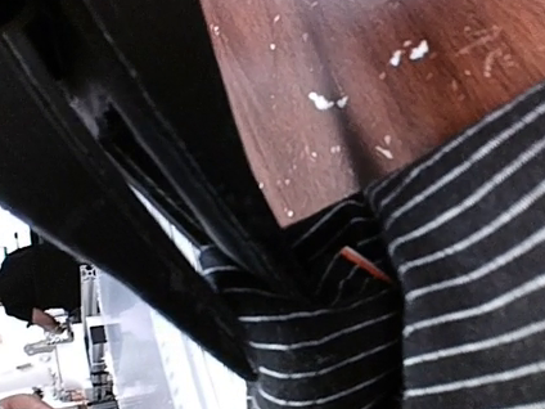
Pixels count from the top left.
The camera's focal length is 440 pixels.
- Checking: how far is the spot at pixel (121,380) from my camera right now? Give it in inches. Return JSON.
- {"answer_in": 21.3}
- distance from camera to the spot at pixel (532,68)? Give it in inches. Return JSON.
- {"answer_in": 2.4}
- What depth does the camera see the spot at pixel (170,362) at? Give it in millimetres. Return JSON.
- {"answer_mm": 267}
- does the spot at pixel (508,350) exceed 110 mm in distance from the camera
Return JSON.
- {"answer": false}
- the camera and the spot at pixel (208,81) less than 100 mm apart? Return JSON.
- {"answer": true}
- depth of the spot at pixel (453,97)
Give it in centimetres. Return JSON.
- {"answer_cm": 7.7}
